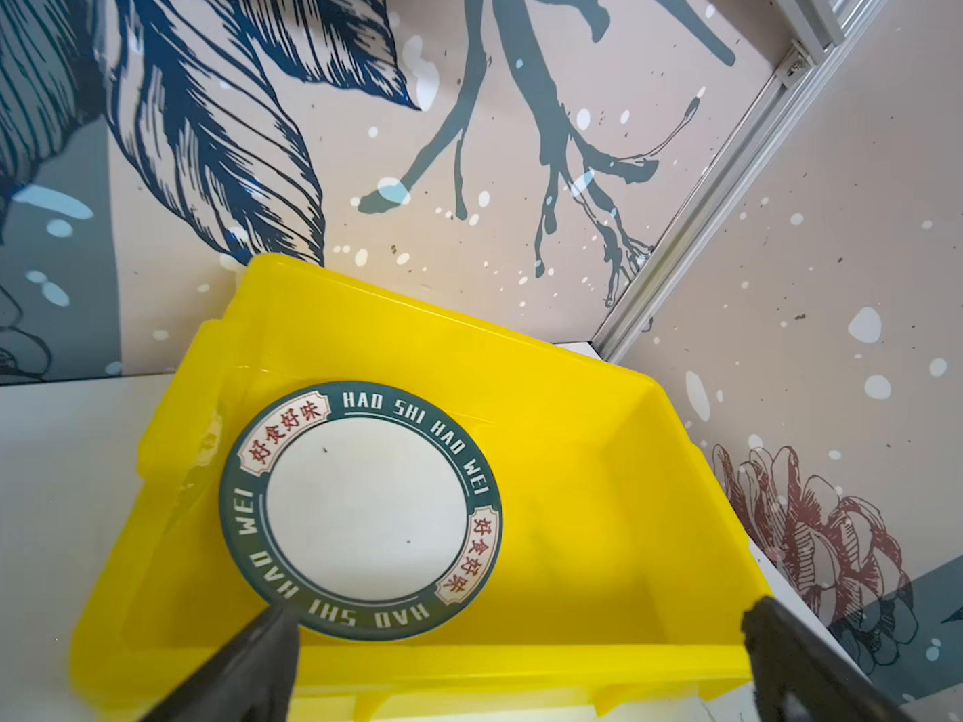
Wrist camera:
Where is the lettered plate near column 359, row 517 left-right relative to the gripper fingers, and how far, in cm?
From here, 10.2 centimetres to the left.
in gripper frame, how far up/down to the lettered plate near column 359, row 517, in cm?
The gripper's vertical error to the lettered plate near column 359, row 517, expressed in its own frame, is 13.2 centimetres down.
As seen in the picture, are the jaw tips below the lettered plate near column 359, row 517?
Yes.
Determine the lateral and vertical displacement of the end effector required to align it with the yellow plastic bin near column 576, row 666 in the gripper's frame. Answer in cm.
Move 2.8 centimetres to the right and 12.6 centimetres down.
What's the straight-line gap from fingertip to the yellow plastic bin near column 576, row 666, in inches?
About 5.7 inches.
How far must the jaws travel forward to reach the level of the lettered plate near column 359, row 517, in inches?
Approximately 6.4 inches.
